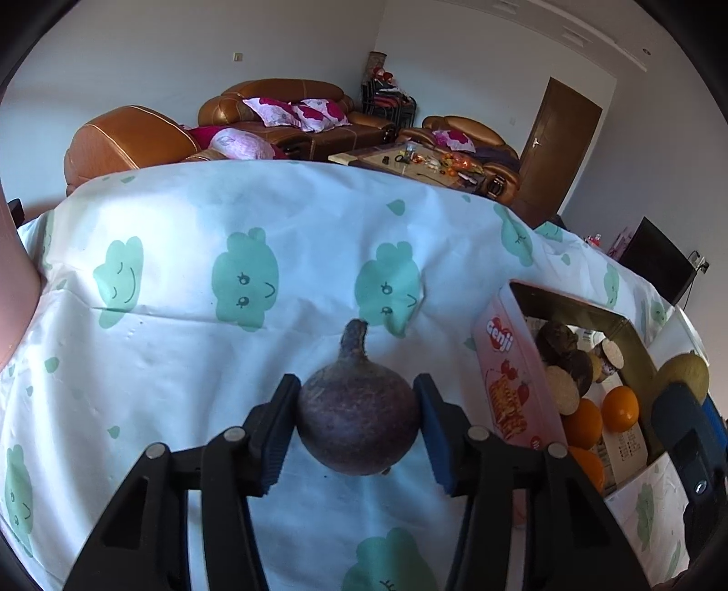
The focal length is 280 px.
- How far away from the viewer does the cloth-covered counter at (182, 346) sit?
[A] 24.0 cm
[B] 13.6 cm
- [B] 13.6 cm
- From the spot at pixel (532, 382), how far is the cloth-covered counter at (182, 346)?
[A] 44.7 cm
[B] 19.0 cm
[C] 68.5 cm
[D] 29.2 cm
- [B] 19.0 cm
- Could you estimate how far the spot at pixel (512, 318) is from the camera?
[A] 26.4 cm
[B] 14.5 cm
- [B] 14.5 cm
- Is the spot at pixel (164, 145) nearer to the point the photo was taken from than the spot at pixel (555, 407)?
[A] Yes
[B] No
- [B] No
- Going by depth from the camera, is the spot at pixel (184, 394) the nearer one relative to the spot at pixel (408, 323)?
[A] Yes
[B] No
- [A] Yes
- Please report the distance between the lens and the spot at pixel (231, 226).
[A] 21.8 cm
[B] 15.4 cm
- [B] 15.4 cm
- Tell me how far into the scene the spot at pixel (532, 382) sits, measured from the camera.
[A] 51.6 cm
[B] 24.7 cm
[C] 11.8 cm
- [C] 11.8 cm
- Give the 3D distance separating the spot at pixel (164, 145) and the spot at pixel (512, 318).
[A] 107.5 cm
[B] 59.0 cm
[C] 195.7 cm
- [A] 107.5 cm
